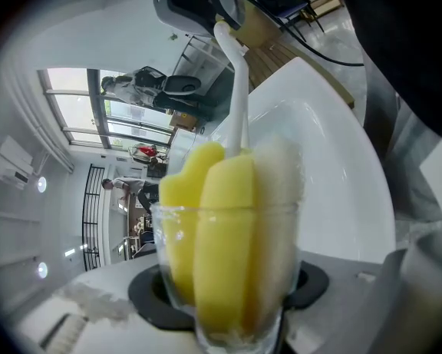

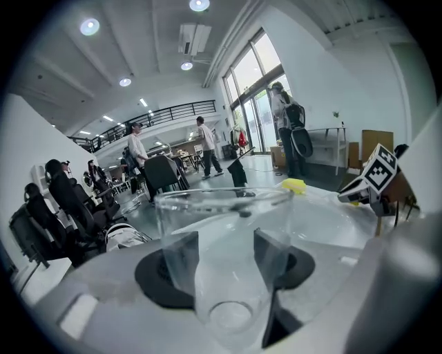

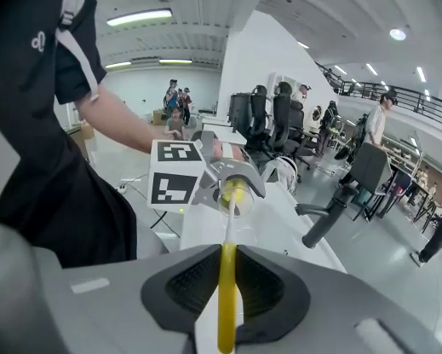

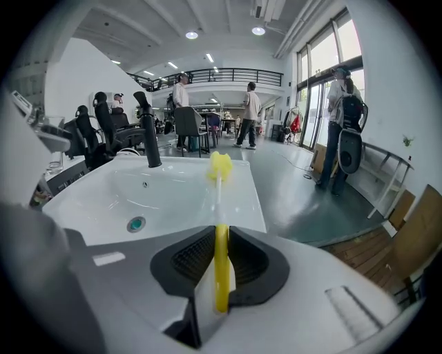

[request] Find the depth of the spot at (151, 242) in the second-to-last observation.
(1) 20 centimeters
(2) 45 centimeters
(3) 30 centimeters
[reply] (3)
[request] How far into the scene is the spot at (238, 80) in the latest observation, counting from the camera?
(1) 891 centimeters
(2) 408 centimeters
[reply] (2)
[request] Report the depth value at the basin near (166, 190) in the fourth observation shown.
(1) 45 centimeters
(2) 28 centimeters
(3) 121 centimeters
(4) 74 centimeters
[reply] (2)
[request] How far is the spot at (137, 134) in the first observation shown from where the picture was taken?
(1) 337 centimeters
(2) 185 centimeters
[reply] (1)
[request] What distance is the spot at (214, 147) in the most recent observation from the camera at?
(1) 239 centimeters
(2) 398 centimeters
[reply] (1)
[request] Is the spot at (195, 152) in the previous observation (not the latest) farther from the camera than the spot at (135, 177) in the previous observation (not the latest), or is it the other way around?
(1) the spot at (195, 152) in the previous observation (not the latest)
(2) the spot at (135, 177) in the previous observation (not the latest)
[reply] (2)
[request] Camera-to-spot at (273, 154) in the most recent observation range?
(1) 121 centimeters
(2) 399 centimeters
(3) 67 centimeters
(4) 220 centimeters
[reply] (4)
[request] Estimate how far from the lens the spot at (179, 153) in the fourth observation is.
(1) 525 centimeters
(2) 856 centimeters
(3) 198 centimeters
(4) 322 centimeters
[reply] (3)
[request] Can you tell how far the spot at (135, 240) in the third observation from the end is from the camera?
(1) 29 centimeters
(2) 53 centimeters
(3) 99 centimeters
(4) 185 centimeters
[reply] (2)
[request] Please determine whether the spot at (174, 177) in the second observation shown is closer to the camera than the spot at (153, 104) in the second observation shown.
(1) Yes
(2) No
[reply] (1)
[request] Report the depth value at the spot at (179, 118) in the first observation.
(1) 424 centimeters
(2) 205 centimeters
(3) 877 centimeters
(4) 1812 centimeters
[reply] (2)
